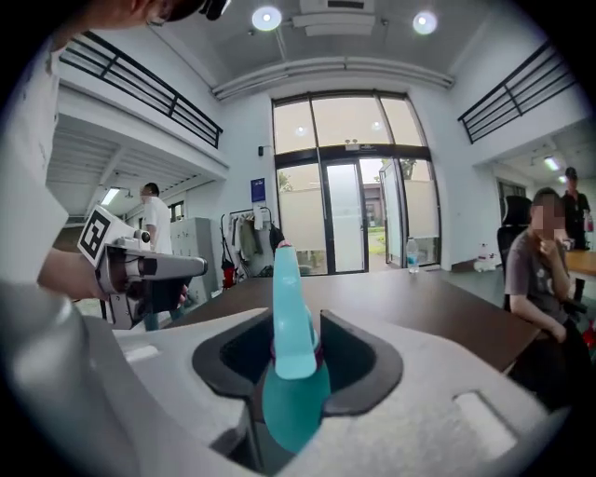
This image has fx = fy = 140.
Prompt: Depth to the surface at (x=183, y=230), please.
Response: Around 235.8 centimetres.

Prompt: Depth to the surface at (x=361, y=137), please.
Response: Around 239.9 centimetres.

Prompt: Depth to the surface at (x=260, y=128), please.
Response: Around 240.1 centimetres.

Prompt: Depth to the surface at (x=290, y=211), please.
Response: Around 277.4 centimetres.

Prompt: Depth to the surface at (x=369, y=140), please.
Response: Around 238.3 centimetres.

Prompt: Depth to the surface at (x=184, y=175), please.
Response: Around 243.4 centimetres.

